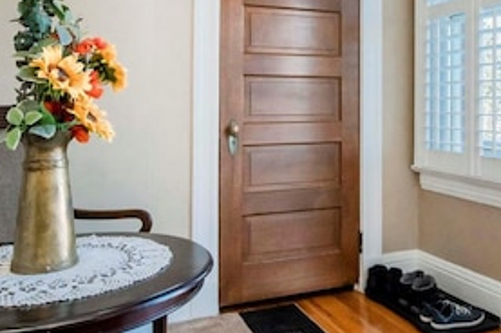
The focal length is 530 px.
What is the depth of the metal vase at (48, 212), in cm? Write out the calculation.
Endpoints: (44, 139), (43, 274)
Real size ≈ 32.4 cm
Size in the image = √((44 − 43)² + (274 − 139)²) = 135 px
Depth = focal length × real size ÷ size in the image = 530 × 32.4 ÷ 135 = 127.2 cm
